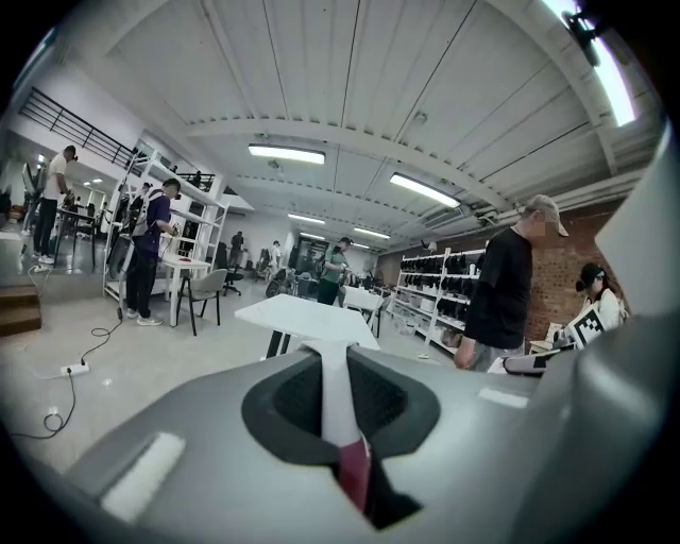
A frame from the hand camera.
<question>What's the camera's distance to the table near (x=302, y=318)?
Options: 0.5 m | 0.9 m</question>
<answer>0.9 m</answer>
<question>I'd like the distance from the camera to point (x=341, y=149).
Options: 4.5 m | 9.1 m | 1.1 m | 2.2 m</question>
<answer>2.2 m</answer>
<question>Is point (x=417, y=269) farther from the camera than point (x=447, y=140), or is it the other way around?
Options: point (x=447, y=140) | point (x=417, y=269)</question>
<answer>point (x=417, y=269)</answer>
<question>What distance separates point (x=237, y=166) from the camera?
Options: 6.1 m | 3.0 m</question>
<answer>3.0 m</answer>
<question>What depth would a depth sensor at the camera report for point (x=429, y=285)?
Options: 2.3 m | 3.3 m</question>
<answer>3.3 m</answer>
